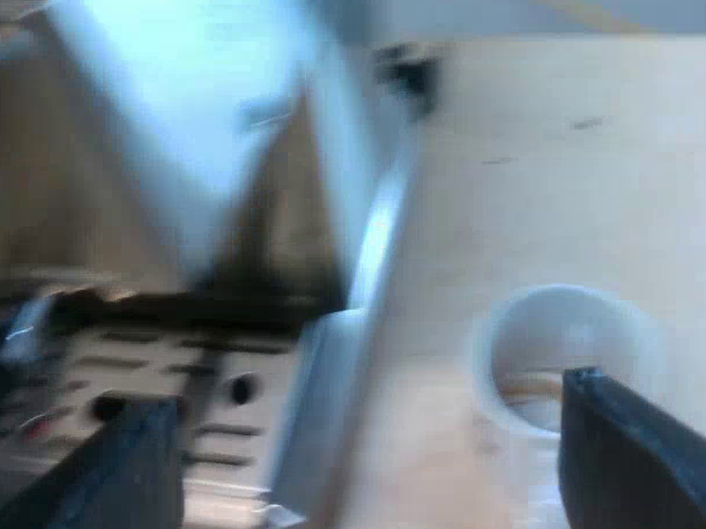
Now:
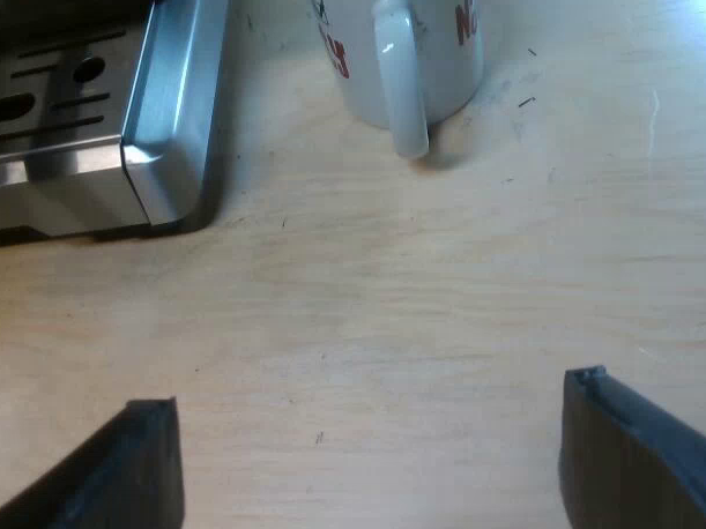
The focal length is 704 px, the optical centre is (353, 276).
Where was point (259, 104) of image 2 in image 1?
[387, 419]
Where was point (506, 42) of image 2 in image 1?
hidden
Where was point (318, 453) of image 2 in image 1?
out of view
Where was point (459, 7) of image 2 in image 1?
hidden
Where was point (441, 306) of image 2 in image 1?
out of view
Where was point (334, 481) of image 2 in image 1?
out of view
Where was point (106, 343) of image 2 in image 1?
out of view
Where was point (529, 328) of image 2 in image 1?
out of view
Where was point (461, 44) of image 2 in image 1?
hidden
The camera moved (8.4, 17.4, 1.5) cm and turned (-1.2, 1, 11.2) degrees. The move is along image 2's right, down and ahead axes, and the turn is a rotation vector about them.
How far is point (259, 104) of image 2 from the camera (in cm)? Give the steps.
In image 1: (387, 419)
Lens distortion: small
Corrected for the turn = (387, 419) rotated by (1.2, -1, -11.2) degrees = (400, 396)
Parallax in y = 396 - 104 = 292 px
Pixels from centre = 396 - 276 = 120 px
Depth = (focal length × move down - pixels from centre × move ahead) / parallax = (704 × 17.4 - 120 × 1.5) / 292 = (12249.6 - 180) / 292 = 12069.6 / 292 = 41.3 cm
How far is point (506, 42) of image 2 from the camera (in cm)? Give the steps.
In image 1: hidden, so can't triangulate
Depth ≈ 39.6 cm
